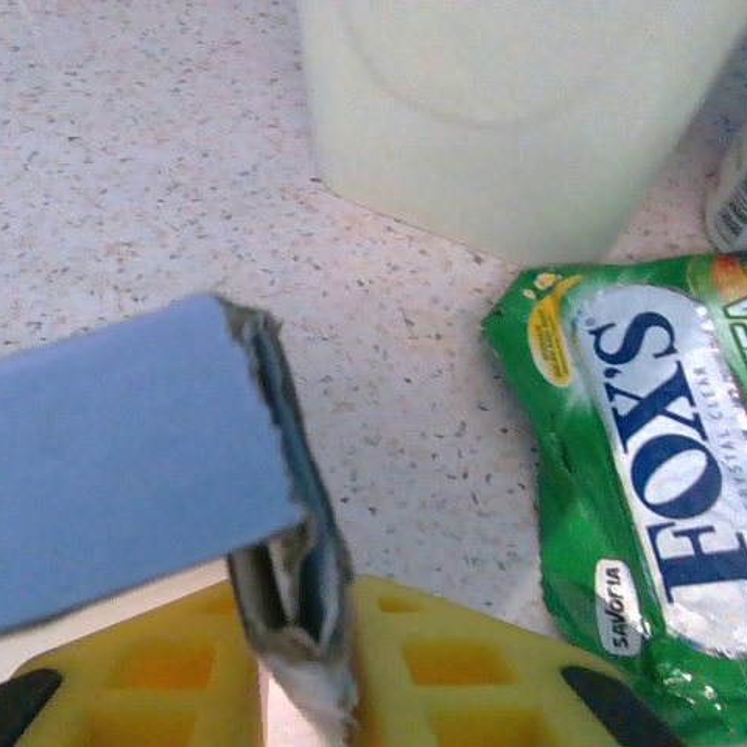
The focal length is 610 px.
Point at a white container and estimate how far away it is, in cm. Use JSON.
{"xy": [506, 125], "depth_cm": 16.9}
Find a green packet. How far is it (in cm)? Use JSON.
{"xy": [648, 372], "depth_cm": 16.3}
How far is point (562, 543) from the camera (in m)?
0.162
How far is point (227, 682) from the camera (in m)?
0.062
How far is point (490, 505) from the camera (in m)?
0.174
